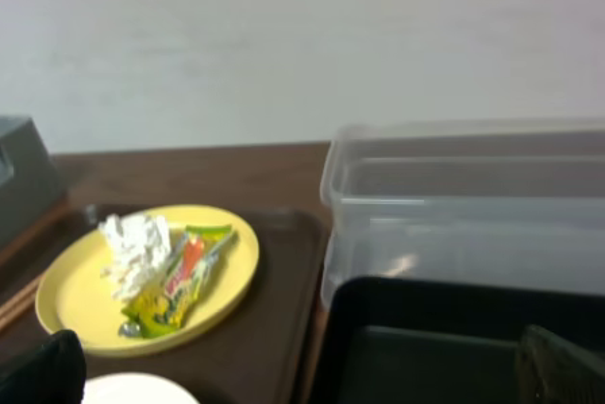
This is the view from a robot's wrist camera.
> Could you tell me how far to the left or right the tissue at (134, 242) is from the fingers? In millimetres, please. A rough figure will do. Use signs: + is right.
-137
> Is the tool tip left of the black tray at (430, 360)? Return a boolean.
true
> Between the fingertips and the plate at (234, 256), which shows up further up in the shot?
the plate at (234, 256)
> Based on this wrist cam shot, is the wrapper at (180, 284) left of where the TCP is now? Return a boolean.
true
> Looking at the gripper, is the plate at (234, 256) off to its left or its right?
left
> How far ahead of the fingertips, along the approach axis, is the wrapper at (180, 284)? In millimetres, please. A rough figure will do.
229
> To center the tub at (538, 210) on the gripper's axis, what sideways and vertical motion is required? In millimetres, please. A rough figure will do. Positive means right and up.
(+169, -55)
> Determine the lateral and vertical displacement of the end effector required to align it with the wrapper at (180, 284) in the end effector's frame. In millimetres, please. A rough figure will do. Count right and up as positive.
(-92, -136)
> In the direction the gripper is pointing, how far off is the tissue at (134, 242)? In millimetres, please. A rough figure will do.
261
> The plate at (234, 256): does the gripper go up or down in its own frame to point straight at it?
down
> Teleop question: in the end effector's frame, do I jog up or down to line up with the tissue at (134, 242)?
down
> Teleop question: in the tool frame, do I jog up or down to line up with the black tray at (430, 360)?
down
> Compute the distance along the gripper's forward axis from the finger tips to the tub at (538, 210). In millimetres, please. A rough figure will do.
202
